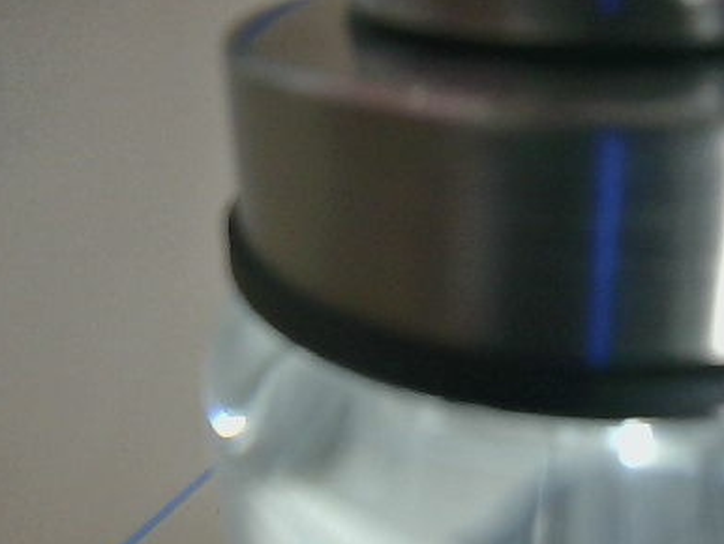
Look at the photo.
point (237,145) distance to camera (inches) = 15.9
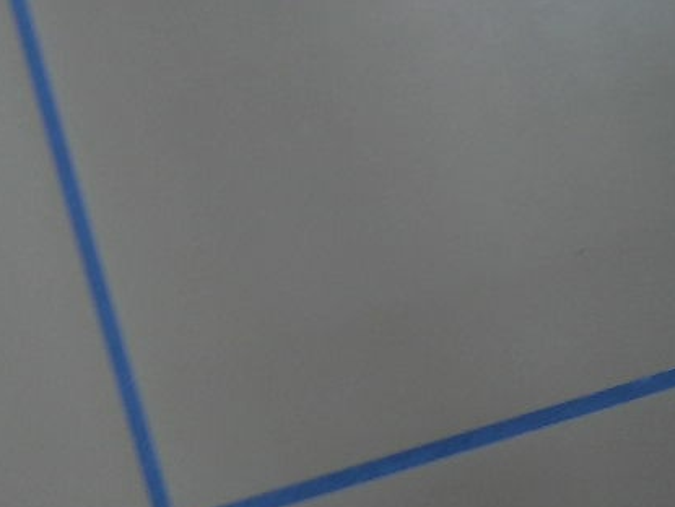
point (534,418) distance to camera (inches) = 15.6
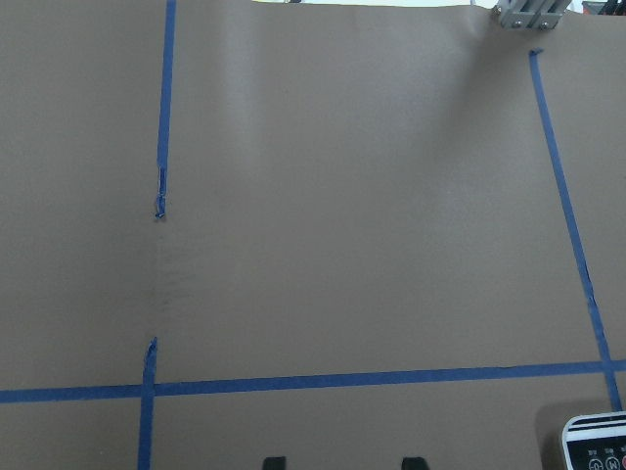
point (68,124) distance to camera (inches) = 17.0
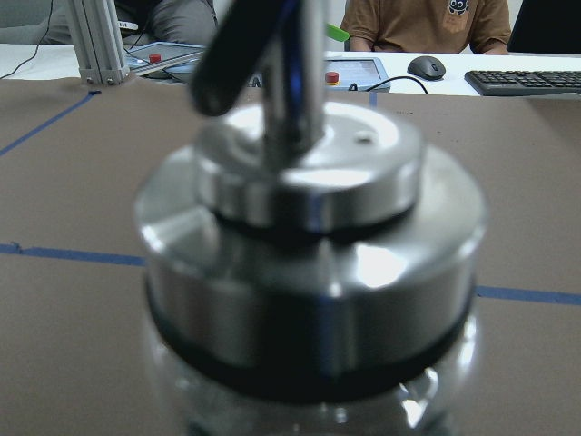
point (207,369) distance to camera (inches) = 4.0
